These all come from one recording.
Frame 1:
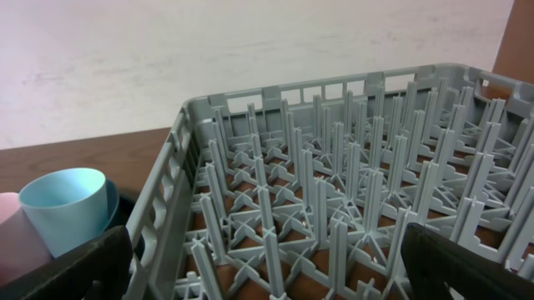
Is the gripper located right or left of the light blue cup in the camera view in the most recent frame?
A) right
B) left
A)
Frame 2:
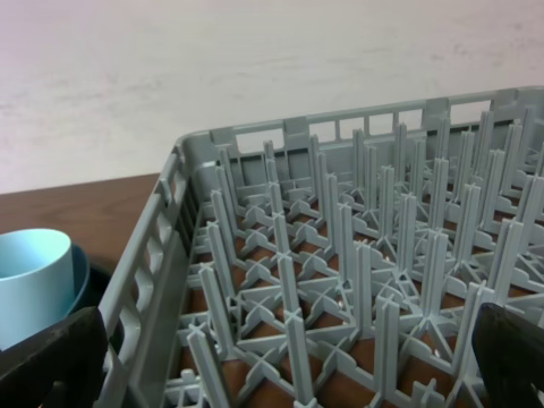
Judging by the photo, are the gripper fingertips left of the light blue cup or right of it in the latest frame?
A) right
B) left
A)
